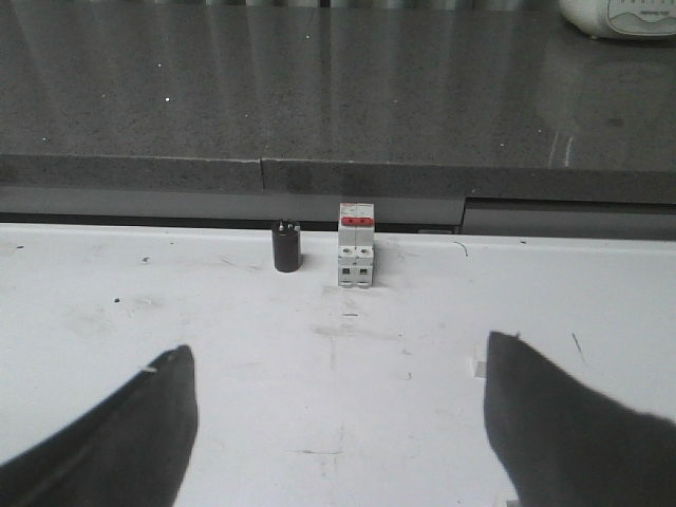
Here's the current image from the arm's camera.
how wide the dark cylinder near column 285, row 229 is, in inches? About 1.1 inches.
